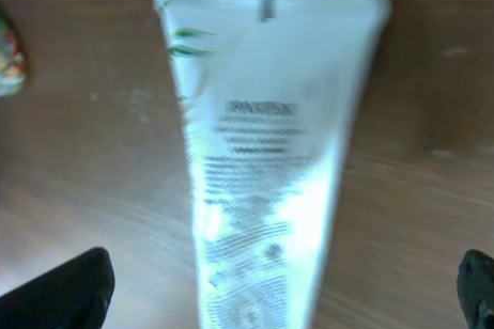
Where is the tube vertically relative to where my hand is pointing, in the wrist camera image?
a) 0.05 m down
b) 0.05 m up
-> b
Would the gripper still be short of the tube after advancing 0.08 m in the direction it points?
a) Yes
b) No
-> b
